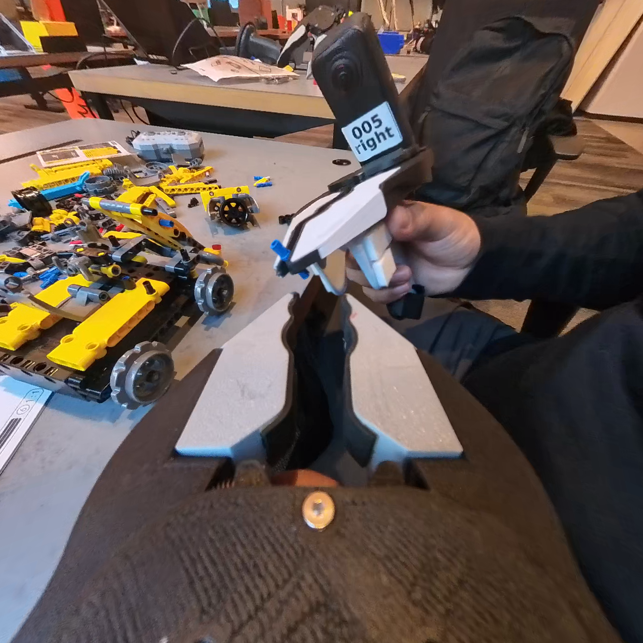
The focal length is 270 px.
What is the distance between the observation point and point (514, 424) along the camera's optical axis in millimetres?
166

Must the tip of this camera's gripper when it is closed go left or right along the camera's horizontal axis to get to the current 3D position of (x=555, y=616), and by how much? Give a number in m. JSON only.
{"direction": "right", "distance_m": 0.034}

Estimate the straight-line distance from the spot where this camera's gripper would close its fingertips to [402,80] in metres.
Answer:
0.775

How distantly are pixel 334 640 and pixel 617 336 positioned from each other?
212mm

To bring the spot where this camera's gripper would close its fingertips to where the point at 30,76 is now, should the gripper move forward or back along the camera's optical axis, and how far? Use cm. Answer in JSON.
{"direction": "forward", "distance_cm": 124.3}

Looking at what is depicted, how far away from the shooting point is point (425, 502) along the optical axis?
51 mm

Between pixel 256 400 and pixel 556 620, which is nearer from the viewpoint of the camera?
pixel 556 620

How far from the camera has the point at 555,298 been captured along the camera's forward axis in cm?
26.4

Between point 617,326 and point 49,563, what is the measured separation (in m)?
0.318

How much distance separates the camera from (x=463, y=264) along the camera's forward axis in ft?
0.737

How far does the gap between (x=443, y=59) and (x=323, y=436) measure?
1.287m

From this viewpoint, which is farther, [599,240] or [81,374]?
[599,240]

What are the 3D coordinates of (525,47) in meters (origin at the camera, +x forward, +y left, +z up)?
(0.711, -0.539, 0.722)

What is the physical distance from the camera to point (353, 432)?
0.236 feet

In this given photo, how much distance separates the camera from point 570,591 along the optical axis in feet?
0.144

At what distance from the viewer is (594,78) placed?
3.696 meters

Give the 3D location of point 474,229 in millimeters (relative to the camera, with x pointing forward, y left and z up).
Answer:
(216, -122, 73)

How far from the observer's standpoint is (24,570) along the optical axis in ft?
0.384

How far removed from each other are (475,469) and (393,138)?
0.751 feet

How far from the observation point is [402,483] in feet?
0.189

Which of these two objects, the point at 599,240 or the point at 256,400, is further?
the point at 599,240

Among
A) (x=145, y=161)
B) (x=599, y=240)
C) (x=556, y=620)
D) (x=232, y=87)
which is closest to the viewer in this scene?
(x=556, y=620)

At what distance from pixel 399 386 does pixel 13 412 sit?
0.228m

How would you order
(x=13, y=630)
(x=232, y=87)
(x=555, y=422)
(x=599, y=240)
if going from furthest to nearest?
(x=232, y=87), (x=599, y=240), (x=555, y=422), (x=13, y=630)

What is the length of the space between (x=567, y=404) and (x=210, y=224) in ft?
1.191

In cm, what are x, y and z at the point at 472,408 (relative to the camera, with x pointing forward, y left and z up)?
(7.3, -4.1, -2.4)

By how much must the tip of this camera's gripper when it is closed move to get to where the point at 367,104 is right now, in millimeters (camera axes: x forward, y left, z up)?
(41, -33, 140)
